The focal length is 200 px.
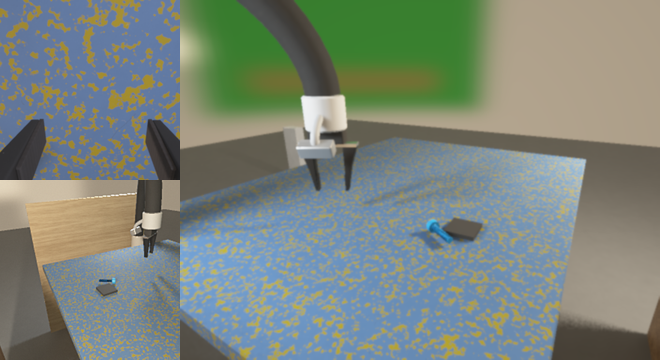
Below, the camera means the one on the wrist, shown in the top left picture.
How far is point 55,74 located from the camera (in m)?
0.156

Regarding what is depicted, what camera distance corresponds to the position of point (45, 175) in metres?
0.199

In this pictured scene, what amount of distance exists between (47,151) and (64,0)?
13.2 cm

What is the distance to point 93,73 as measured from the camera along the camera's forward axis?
155mm

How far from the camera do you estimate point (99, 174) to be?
0.646ft

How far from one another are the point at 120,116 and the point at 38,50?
85mm

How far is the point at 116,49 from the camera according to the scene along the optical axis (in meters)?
0.147

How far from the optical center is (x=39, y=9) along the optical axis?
0.452 ft

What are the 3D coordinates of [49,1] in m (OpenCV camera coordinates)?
(-0.027, -0.060, 0.135)

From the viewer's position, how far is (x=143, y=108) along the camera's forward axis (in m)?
0.166

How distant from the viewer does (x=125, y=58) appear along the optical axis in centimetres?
14.9

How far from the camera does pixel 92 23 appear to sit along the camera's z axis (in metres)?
0.140

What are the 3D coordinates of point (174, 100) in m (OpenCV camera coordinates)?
(0.070, 0.009, 0.162)

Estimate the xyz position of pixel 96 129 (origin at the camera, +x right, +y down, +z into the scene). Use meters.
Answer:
(0.006, 0.035, 0.175)
